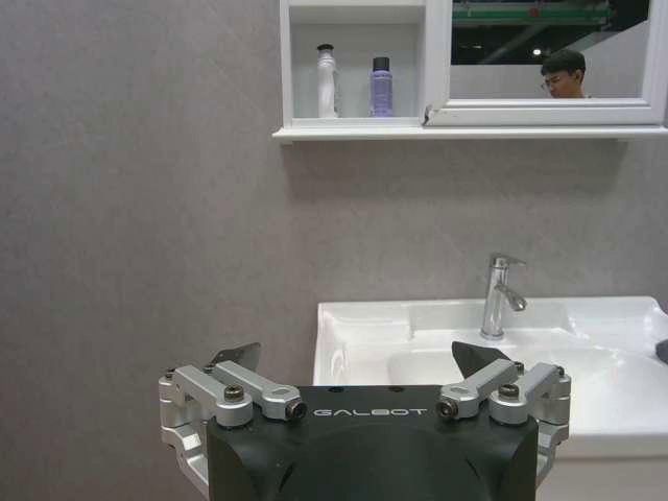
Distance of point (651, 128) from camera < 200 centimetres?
yes

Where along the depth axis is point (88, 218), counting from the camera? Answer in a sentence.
Point (88, 218) lies at roughly 94.6 centimetres from the camera.

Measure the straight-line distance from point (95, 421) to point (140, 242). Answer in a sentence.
The actual distance between point (95, 421) and point (140, 242) is close to 48.4 centimetres.

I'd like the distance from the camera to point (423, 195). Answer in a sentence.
Point (423, 195) sits 94.4 centimetres from the camera.

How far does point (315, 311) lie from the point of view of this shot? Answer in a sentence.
By my estimate, point (315, 311) is 99.2 centimetres from the camera.

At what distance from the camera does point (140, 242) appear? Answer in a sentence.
In this image, the depth of point (140, 242) is roughly 95.8 centimetres.

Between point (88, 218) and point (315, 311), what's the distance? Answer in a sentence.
A straight line from point (88, 218) to point (315, 311) would be 57.1 centimetres long.

